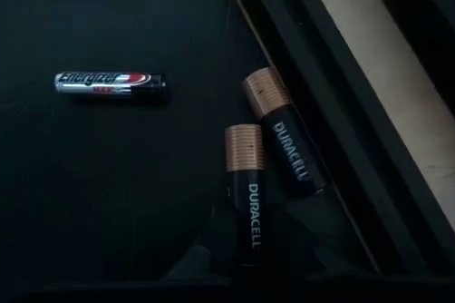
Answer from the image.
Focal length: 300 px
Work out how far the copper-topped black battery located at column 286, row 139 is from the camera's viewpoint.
That's 9.9 centimetres.
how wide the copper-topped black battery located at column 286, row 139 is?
My estimate is 1.3 centimetres.
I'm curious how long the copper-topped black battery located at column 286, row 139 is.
around 4.5 centimetres
